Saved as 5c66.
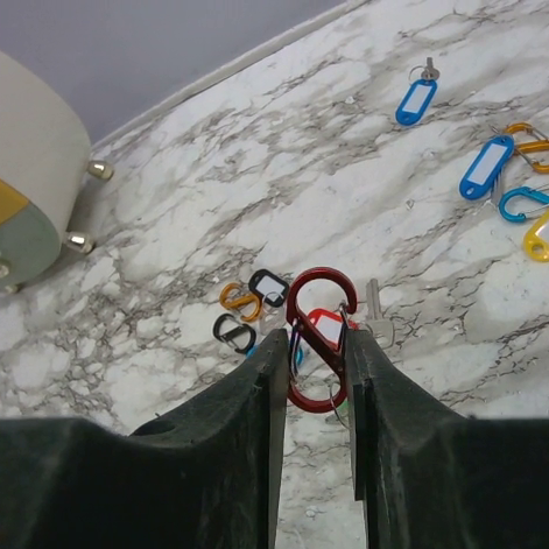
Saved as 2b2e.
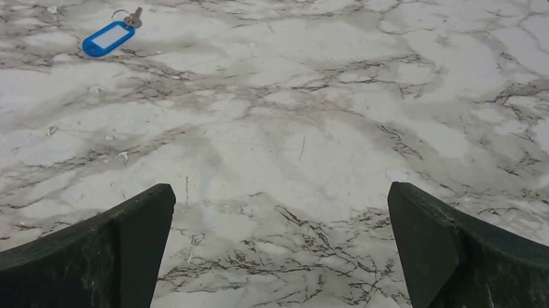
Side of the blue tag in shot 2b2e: left.
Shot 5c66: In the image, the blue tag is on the right.
